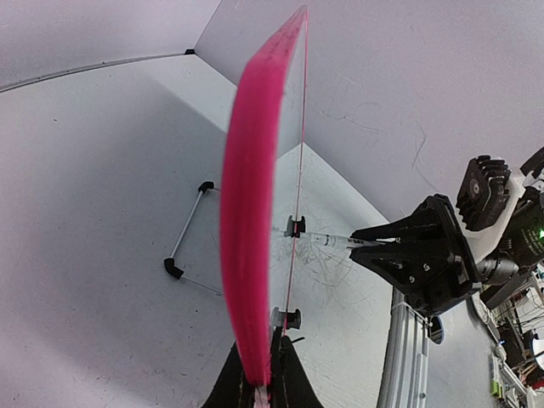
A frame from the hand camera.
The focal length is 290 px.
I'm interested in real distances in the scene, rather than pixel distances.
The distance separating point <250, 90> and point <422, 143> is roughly 69 centimeters.
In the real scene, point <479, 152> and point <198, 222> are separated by 64 centimeters, point to point.
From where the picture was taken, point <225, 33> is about 69 centimeters away.
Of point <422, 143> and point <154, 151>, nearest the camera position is point <154, 151>.
